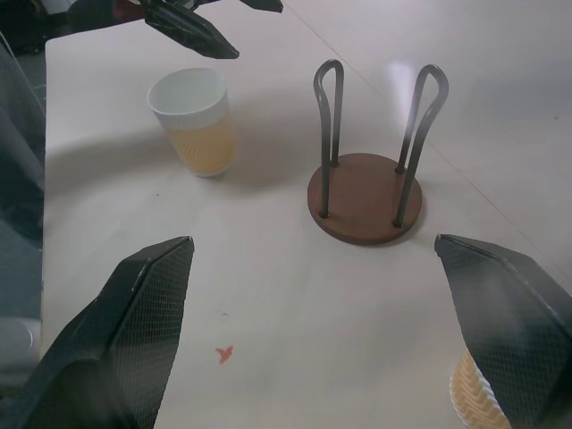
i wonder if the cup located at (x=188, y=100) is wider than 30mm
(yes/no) yes
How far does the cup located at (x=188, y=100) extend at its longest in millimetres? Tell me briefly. 101mm, roughly.
